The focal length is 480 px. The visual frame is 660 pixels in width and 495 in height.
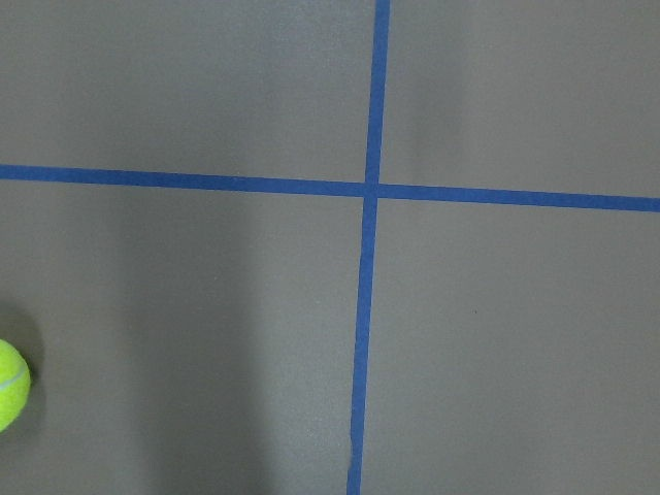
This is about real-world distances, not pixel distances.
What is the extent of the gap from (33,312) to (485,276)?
0.32 metres

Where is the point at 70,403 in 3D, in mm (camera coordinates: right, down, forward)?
(-188, 114, 343)

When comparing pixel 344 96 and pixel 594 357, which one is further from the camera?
pixel 594 357

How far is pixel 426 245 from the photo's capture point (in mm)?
342

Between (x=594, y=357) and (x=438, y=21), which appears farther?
(x=594, y=357)

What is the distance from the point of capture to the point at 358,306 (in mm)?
344

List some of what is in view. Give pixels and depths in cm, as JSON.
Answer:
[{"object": "tennis ball", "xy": [10, 384], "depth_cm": 29.8}]

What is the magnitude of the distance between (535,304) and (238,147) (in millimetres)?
242

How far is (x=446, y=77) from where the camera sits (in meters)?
0.33

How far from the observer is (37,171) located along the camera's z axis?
32.9 cm

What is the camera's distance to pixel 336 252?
1.118ft

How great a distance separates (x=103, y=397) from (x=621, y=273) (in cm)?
38.8

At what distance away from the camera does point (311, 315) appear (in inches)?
13.54

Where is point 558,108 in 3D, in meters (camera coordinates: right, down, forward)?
(0.161, -0.097, 0.336)

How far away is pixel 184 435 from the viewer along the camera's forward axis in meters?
0.35

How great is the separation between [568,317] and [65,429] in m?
0.38

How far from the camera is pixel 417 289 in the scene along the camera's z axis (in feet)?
1.13
